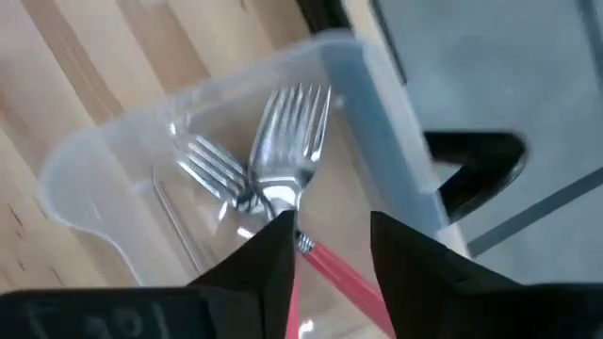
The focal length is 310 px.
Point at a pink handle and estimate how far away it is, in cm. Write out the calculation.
Pixel: (359, 291)
Endpoints: (347, 298), (364, 279)
Apparent span = √((364 - 347)² + (298 - 279)²) = 25 px
Real span ≈ 1.5 cm
Depth = focal length × real span / apparent span = 310 × 1.5 / 25 = 18.6 cm
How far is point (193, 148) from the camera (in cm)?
18.2
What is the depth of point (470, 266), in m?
0.066
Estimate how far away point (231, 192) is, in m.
0.187
